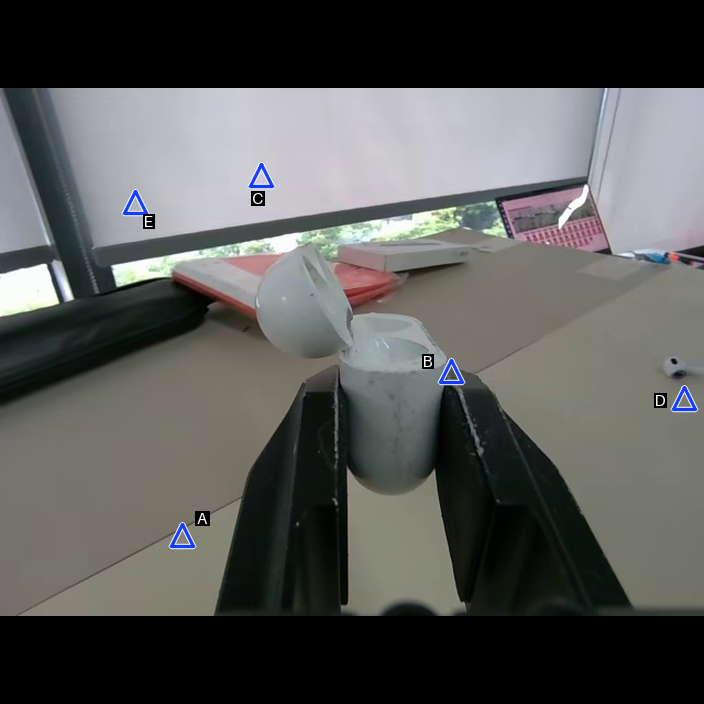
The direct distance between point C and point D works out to 67cm.
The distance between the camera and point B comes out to 9cm.
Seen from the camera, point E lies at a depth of 64cm.
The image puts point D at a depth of 29cm.
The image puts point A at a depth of 21cm.
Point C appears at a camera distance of 73cm.
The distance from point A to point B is 18cm.
